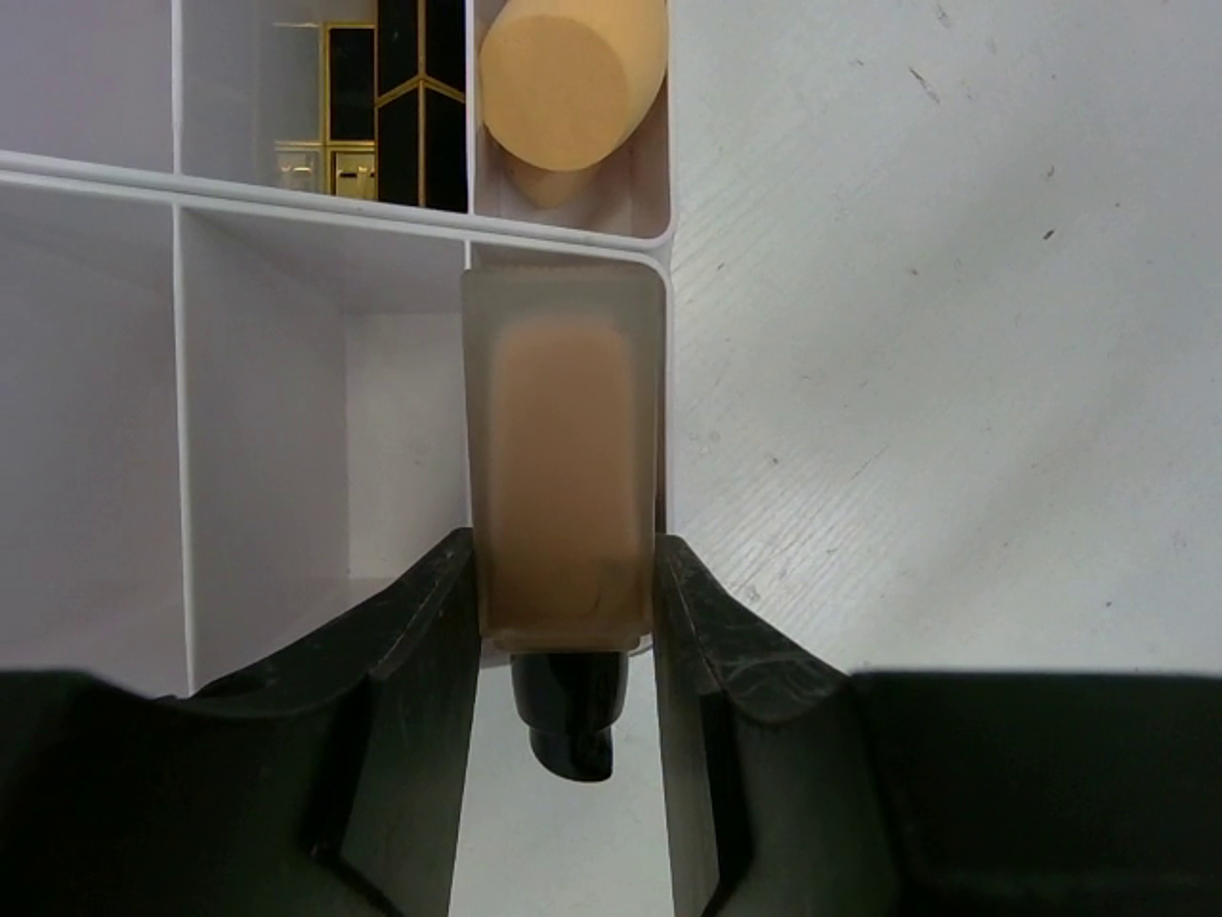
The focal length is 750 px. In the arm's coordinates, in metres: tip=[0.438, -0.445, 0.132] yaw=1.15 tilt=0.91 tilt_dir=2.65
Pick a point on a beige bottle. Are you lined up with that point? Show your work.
Beige bottle: pixel (564, 459)
Where the gripper would land if it went straight down: (569, 550)
Gap right in the image ~ -0.001 m
Gap up in the image ~ 0.018 m
Image right, in the arm's axes = (cos(yaw), sin(yaw)) = (cos(1.15), sin(1.15)) = (0.408, 0.913)
Image up, in the arm's axes = (-sin(yaw), cos(yaw)) = (-0.913, 0.408)
Move = gap right * image right + gap up * image up = -0.001 * (0.408, 0.913) + 0.018 * (-0.913, 0.408) = (-0.017, 0.006) m
Goal = tip + move = (0.438, -0.445) + (-0.017, 0.006) = (0.421, -0.439) m
Distance to move = sqrt((-0.017)**2 + 0.006**2) = 0.018 m
Lined up (within 0.02 m)? 0.018 < 0.02, so yes
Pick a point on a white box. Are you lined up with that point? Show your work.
White box: pixel (184, 383)
Where the gripper would land if it went straight down: (569, 550)
Gap right in the image ~ -0.070 m
Gap up in the image ~ 0.032 m
Image right, in the arm's axes = (cos(yaw), sin(yaw)) = (cos(1.15), sin(1.15)) = (0.408, 0.913)
Image up, in the arm's axes = (-sin(yaw), cos(yaw)) = (-0.913, 0.408)
Move = gap right * image right + gap up * image up = -0.070 * (0.408, 0.913) + 0.032 * (-0.913, 0.408) = (-0.058, -0.051) m
Goal = tip + move = (0.438, -0.445) + (-0.058, -0.051) = (0.380, -0.496) m
Distance to move = sqrt((-0.058)**2 + (-0.051)**2) = 0.077 m
Lined up (within 0.02 m)? 0.077 >= 0.02, so no
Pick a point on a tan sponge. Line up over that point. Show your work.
Tan sponge: pixel (568, 86)
Where the gripper would land if it went straight down: (569, 550)
Gap right in the image ~ 0.001 m
Gap up in the image ~ 0.103 m
Image right, in the arm's axes = (cos(yaw), sin(yaw)) = (cos(1.15), sin(1.15)) = (0.408, 0.913)
Image up, in the arm's axes = (-sin(yaw), cos(yaw)) = (-0.913, 0.408)
Move = gap right * image right + gap up * image up = 0.001 * (0.408, 0.913) + 0.103 * (-0.913, 0.408) = (-0.094, 0.043) m
Goal = tip + move = (0.438, -0.445) + (-0.094, 0.043) = (0.344, -0.402) m
Distance to move = sqrt((-0.094)**2 + 0.043**2) = 0.103 m
Lined up to begin with (within 0.02 m)? 0.103 >= 0.02, so no
